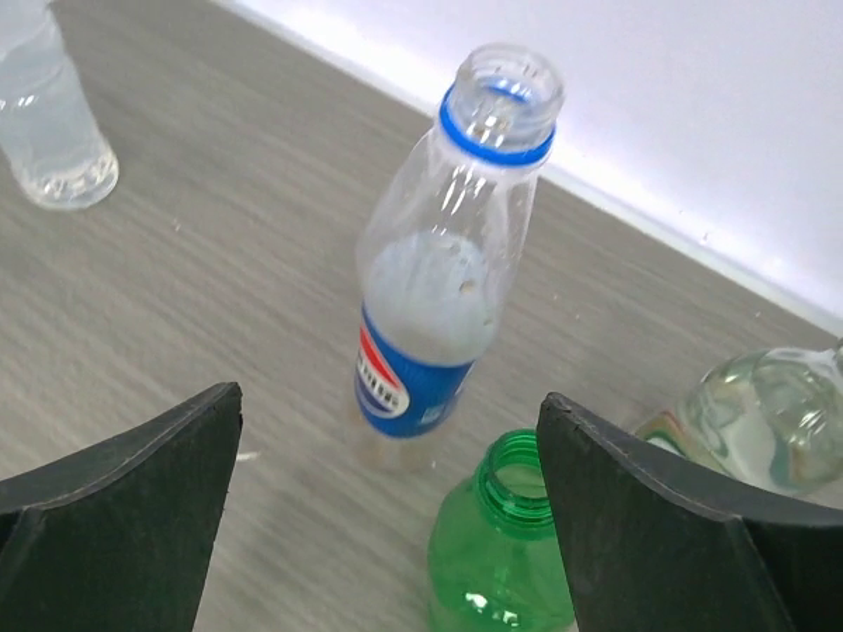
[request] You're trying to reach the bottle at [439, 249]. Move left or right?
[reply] Right.
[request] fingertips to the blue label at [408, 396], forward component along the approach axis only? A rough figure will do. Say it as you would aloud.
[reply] Four centimetres.
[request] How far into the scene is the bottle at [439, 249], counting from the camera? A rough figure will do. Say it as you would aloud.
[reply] Seventeen centimetres.
